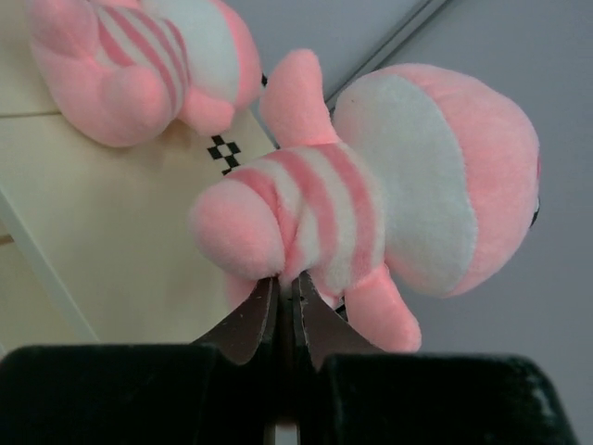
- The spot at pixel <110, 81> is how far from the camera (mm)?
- Somewhere near 208 mm.
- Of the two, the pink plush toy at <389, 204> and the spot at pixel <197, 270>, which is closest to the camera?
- That's the pink plush toy at <389, 204>.
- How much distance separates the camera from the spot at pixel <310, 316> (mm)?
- The spot at pixel <310, 316> sits about 93 mm away.
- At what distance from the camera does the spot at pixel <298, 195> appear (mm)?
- Roughly 136 mm.
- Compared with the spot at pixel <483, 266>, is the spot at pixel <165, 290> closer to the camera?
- no
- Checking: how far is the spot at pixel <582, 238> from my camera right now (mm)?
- About 498 mm from the camera.
